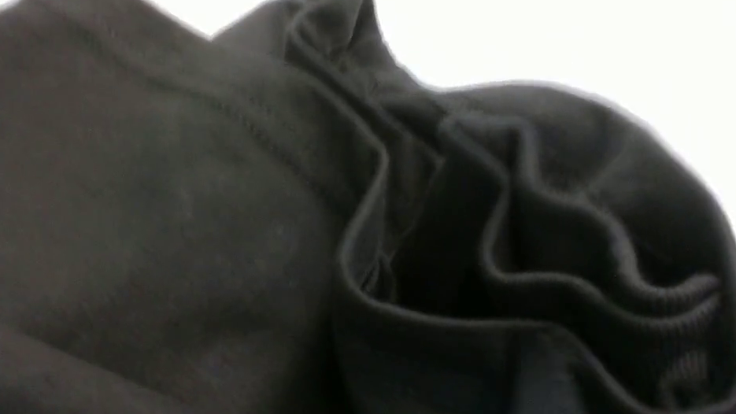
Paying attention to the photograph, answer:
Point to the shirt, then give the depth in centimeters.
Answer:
[114, 189], 22.5 centimeters

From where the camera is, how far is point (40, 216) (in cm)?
21.5

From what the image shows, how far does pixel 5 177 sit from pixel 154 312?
2.51 inches

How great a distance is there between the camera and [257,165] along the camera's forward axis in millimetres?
241

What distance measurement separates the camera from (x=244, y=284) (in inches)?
8.49

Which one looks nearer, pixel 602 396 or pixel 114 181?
pixel 602 396

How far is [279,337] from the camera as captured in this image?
0.686ft

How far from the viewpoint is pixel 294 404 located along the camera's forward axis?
0.647ft

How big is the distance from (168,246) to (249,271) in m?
0.03

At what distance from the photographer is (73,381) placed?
184 mm

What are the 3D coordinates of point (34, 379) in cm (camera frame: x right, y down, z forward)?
(-8.3, 4.3, 18.1)

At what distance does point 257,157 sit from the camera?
244 mm

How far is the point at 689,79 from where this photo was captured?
336 millimetres

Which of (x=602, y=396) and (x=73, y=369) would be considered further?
(x=73, y=369)

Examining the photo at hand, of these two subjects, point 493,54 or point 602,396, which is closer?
point 602,396

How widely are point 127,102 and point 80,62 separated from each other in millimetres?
22

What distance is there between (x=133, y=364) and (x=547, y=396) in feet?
0.45

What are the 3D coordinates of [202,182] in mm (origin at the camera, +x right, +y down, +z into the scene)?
(-54, -8, 233)
